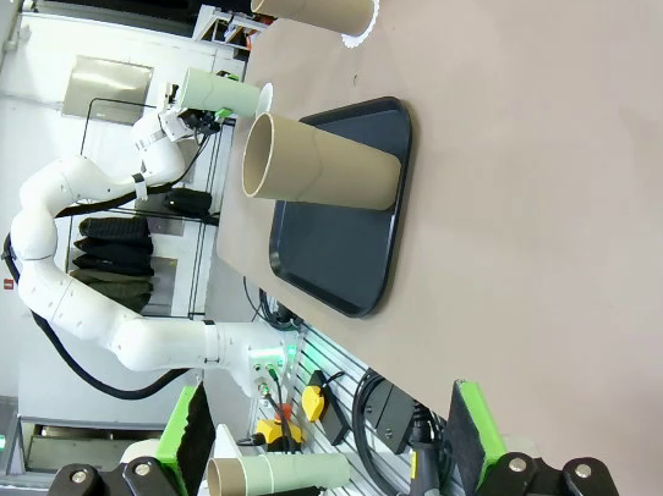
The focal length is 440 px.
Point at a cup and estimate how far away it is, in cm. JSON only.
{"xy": [296, 161], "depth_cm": 40.2}
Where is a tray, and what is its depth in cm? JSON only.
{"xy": [332, 251], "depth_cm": 59.7}
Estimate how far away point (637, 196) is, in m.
0.24
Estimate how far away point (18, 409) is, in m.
3.70
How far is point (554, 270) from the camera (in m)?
0.30
